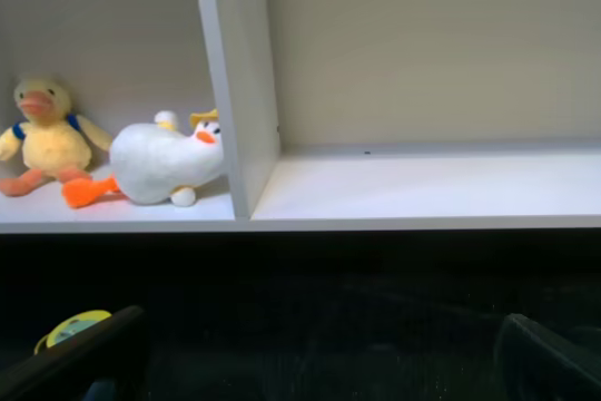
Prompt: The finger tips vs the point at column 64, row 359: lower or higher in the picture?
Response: higher

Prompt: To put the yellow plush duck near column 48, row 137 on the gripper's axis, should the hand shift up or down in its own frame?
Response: down

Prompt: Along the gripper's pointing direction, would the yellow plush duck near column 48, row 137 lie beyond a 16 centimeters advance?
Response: yes

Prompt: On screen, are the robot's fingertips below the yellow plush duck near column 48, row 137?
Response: yes

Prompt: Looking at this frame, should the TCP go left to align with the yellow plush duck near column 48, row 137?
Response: yes

